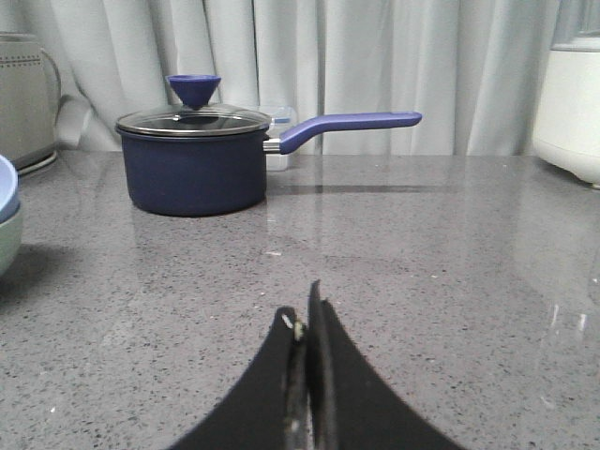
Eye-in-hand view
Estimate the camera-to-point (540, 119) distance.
The depth is 24.7 inches.

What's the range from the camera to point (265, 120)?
Its depth is about 19.7 inches.

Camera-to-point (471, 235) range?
16.8 inches or so.

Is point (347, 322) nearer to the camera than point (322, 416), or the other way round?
Closer: point (322, 416)

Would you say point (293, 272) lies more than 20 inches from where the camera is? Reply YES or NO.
NO

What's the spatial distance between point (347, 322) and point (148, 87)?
roughly 22.5 inches

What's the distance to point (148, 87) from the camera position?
Roughly 28.4 inches.

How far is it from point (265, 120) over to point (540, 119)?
Looks like 15.2 inches.

